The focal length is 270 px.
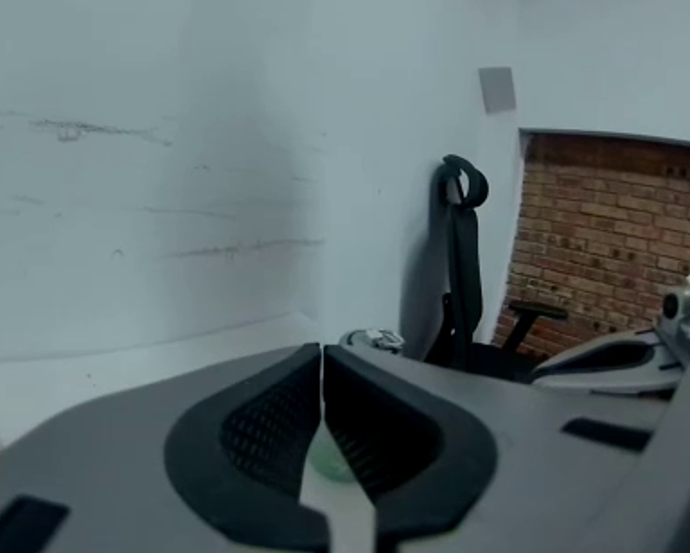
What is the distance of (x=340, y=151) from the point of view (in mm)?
496

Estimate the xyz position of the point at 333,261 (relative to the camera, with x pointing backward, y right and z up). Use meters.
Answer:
(-0.579, -0.025, 0.032)

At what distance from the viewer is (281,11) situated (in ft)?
0.975

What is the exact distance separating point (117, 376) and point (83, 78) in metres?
0.361

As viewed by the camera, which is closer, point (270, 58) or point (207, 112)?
point (207, 112)

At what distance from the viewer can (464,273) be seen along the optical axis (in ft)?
2.427

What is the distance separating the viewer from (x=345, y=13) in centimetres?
38.4

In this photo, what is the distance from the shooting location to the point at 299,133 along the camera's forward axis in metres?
0.411

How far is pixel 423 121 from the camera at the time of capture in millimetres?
696

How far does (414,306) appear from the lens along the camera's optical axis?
0.972 metres

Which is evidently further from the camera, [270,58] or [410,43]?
[410,43]

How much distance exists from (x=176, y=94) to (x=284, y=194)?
0.229 meters

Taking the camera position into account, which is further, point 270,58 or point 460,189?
point 460,189

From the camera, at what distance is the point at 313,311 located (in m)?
0.581

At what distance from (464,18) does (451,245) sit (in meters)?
0.995

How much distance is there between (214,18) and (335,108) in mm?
269

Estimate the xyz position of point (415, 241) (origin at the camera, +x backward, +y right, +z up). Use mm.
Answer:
(-846, 225, 106)
